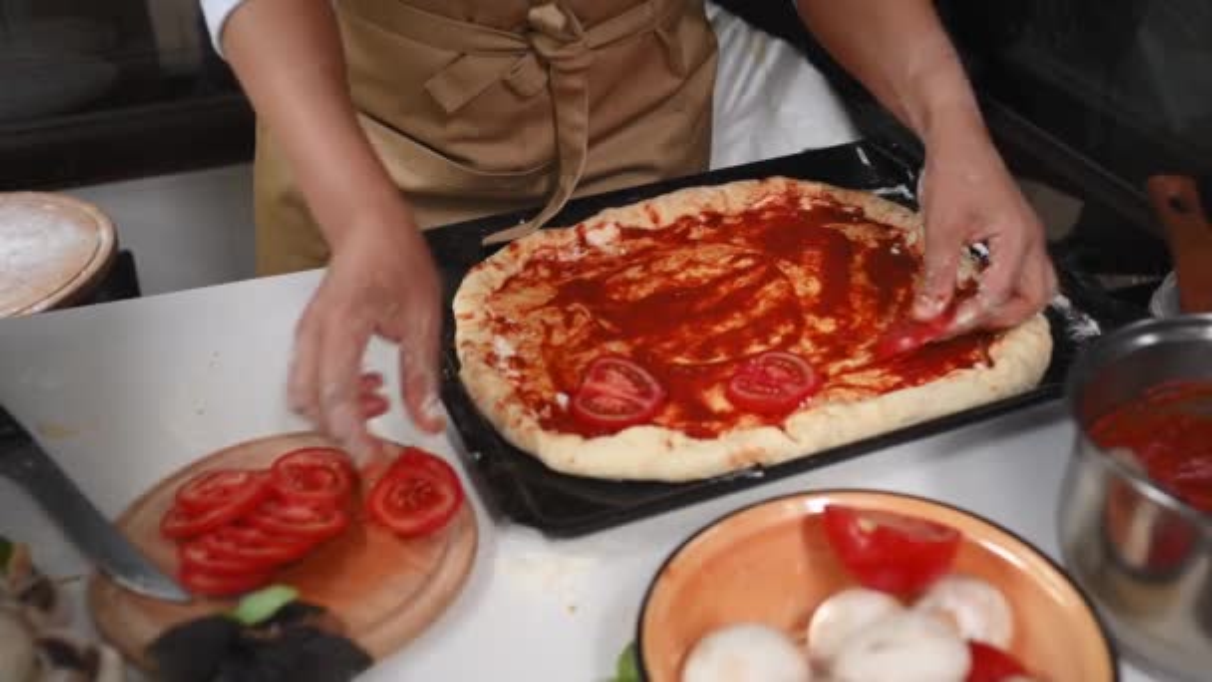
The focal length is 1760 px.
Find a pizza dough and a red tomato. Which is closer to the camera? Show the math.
Pizza dough: pixel (718, 322), depth: about 118.7 cm
Red tomato: pixel (890, 549), depth: about 89.2 cm
Compare the depths: 89.2 < 118.7
Answer: red tomato
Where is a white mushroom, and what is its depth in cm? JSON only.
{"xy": [971, 609], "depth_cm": 87.6}
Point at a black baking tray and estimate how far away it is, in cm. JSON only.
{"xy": [642, 501], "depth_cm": 99.5}
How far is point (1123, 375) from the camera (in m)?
0.97
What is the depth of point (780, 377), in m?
1.10
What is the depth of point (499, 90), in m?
1.29
